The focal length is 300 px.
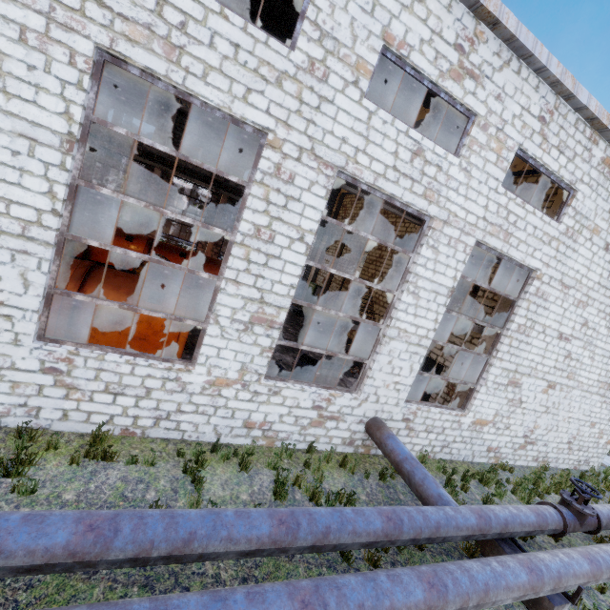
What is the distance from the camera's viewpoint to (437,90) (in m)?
6.88

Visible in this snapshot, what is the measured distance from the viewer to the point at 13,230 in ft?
16.6

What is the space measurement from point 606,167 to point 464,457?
10.3m

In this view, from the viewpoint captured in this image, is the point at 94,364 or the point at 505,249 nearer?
the point at 94,364

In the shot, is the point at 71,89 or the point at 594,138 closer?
the point at 71,89

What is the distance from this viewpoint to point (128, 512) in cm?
381

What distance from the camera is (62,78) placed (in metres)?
4.74

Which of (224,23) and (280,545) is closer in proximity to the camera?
(280,545)

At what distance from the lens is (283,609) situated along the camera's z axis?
3389mm

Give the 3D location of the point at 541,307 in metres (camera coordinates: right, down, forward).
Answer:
(7.78, 0.08, 10.02)

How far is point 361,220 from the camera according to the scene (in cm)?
2178

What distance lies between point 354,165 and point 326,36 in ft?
7.59

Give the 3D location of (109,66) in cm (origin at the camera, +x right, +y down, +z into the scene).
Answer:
(-352, -429, 548)

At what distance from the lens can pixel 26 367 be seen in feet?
18.6

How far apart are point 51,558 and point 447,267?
9047 millimetres

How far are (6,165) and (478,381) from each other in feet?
42.0

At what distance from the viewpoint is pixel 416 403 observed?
9.55 metres

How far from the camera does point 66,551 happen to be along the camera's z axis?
3305 millimetres

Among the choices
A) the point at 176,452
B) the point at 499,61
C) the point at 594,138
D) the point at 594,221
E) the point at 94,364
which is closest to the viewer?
the point at 94,364

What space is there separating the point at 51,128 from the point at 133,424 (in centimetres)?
571

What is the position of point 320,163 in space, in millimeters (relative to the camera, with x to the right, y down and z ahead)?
(330, -2966, 6391)

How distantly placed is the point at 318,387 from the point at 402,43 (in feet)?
26.2

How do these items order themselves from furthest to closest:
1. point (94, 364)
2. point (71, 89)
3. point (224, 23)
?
point (94, 364), point (224, 23), point (71, 89)
